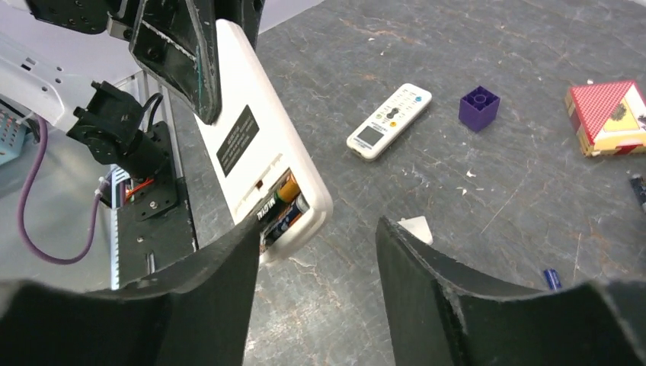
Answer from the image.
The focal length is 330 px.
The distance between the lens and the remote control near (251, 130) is 16 cm.
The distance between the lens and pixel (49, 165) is 63 cm.
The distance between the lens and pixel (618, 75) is 41 cm.
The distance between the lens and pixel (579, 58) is 44 cm.
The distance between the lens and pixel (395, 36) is 56 cm.
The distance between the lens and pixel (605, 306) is 3 cm.
